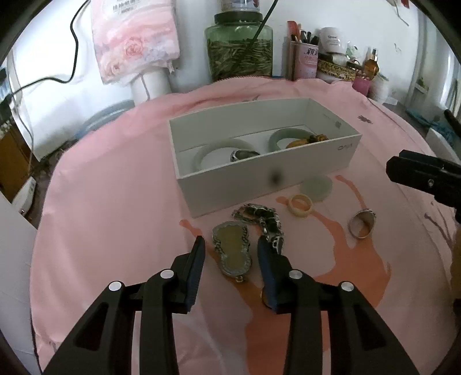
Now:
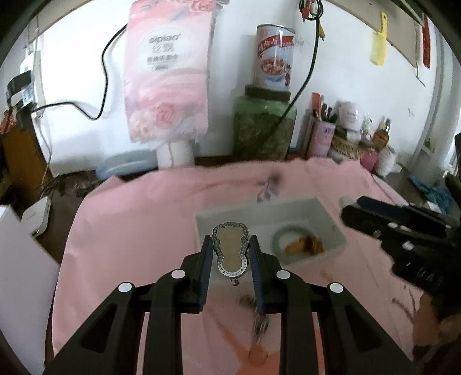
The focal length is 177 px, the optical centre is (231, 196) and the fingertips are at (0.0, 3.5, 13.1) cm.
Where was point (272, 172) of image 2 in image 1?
[257, 87]
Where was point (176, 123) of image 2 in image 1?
[146, 53]
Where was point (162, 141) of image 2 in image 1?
[134, 74]
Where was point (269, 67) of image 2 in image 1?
out of view
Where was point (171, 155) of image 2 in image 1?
[146, 89]
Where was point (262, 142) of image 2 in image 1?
[241, 60]
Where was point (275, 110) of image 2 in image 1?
[248, 32]
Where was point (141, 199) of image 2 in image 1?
[118, 138]
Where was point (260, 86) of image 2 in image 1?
[228, 10]
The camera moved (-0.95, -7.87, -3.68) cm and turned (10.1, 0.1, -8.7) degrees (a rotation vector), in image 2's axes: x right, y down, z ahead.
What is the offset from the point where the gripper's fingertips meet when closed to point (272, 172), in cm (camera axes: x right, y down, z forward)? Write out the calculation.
Match in image 1: (257, 87)
Lens distortion: too large to triangulate
Depth ≈ 31.2 cm
Right of the camera ≈ 7.4 cm
Down from the camera ≈ -4.2 cm
From the fingertips = (right, down, depth) − fingertips = (7.4, -4.2, 31.2) − (0.0, 3.5, 13.1) = (7.4, -7.7, 18.1) cm
Between the fingers? no
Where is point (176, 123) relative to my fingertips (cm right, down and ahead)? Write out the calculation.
Match in image 1: (146, 53)
Lens distortion: too large to triangulate
Depth ≈ 23.9 cm
Right of the camera ≈ -8.2 cm
Down from the camera ≈ -10.8 cm
From the fingertips = (right, down, depth) − fingertips = (-8.2, -10.8, 23.9) − (0.0, 3.5, 13.1) = (-8.2, -14.3, 10.8) cm
Between the fingers? no
